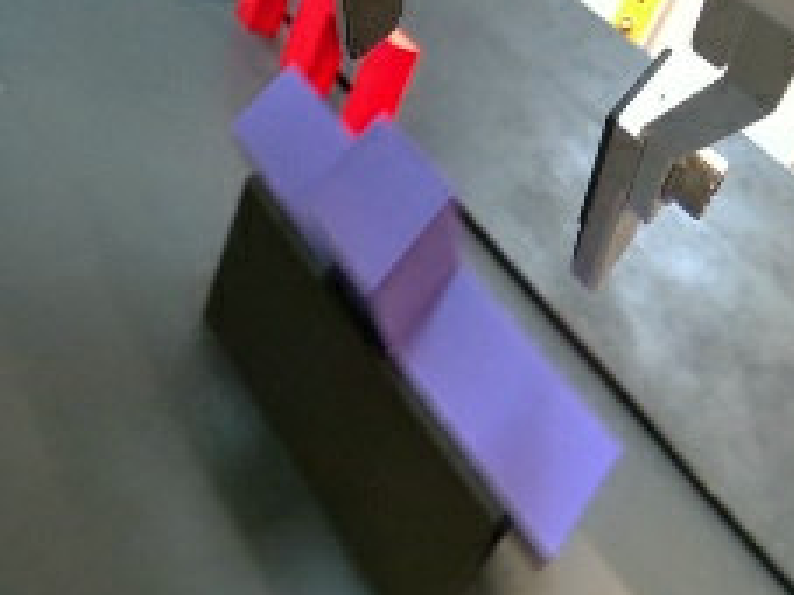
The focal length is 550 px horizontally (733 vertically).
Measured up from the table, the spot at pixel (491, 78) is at 6.9 centimeters.
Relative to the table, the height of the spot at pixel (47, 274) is 0.0 centimeters.
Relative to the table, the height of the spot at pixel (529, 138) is 5.9 centimeters.
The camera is 14.0 centimeters above the table.
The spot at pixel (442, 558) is 2.8 centimeters above the table.
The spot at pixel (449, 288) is 6.8 centimeters above the table.
